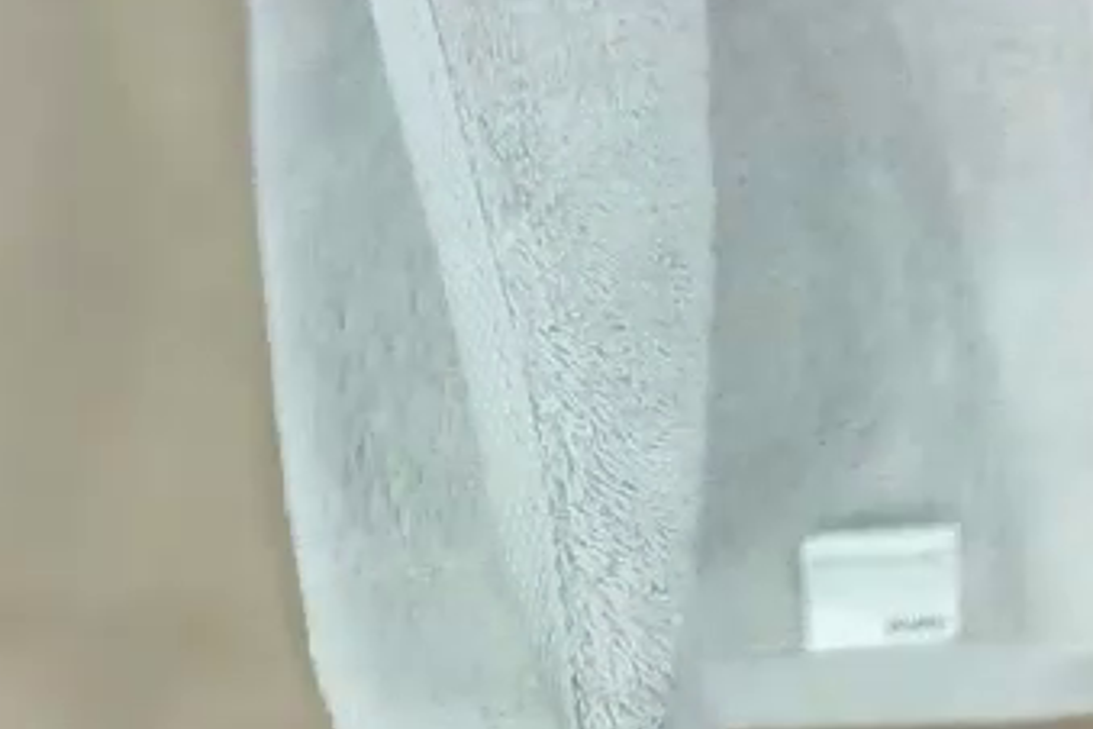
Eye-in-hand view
Query: How wide is the label at (881, 588) from the gripper's point of view?
Result: about 3.2 cm
Query: How far does the camera sit from the label at (881, 588)?
Result: about 23.2 cm
